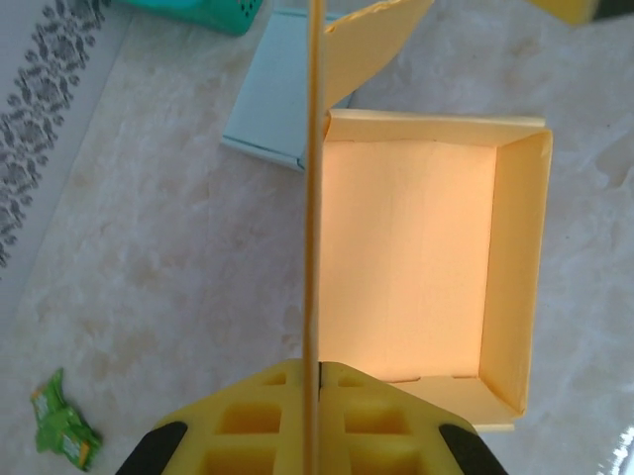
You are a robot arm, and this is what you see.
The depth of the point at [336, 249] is 20.9 cm.
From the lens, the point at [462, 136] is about 19.3 cm away.
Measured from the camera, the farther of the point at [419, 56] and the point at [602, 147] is the point at [419, 56].
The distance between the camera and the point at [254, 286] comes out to 41.6 cm.
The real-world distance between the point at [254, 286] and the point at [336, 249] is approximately 22.4 cm.
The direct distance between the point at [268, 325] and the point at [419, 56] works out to 30.7 cm.
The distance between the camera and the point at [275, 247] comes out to 41.2 cm.
